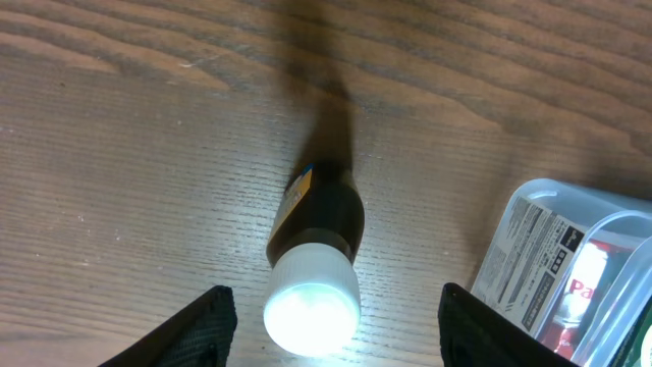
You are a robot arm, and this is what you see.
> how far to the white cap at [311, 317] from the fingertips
0.6 cm.
